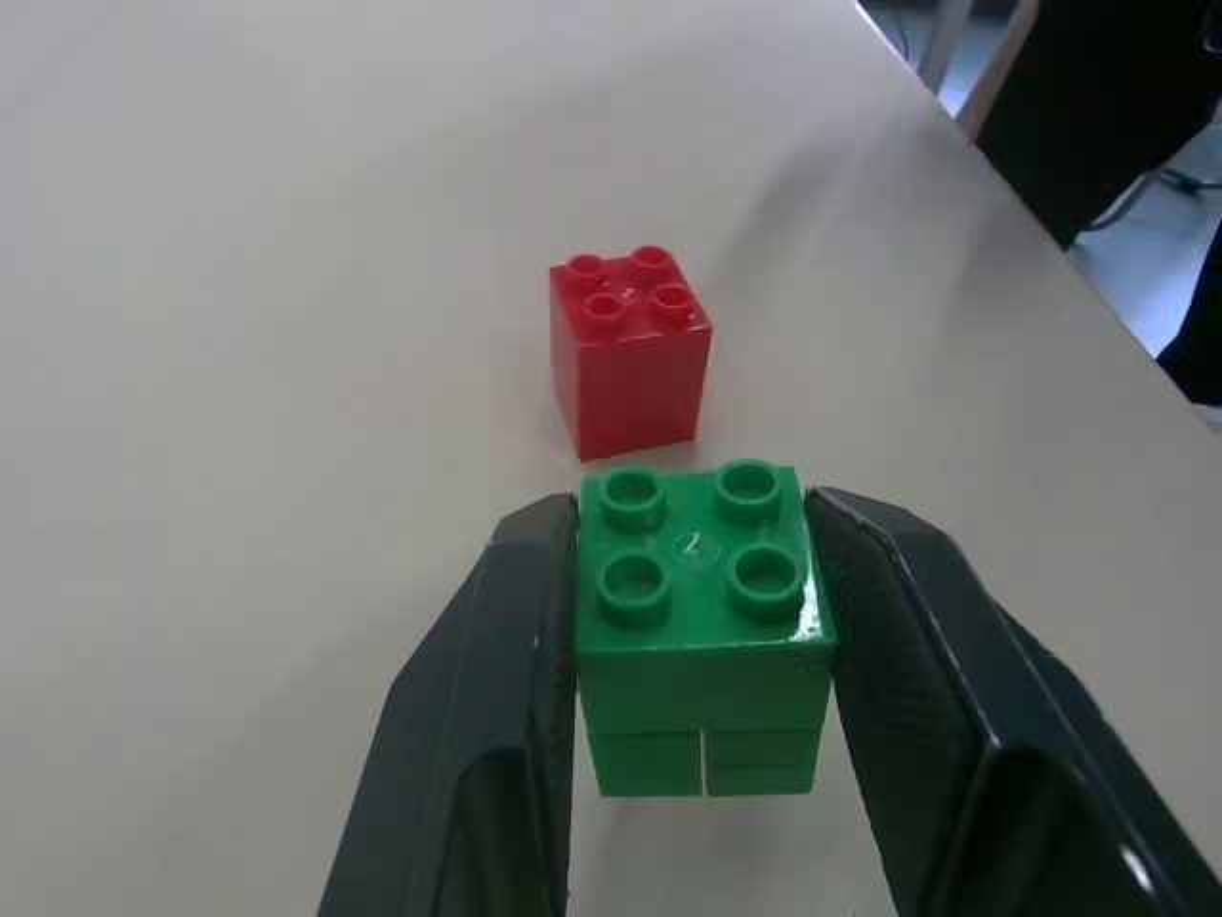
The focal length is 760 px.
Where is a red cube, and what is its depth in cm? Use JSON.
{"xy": [631, 352], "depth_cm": 16.6}
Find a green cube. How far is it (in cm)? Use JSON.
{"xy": [699, 640], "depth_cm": 8.6}
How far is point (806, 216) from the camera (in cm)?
26.1
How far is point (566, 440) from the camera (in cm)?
19.0
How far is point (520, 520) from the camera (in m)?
0.090
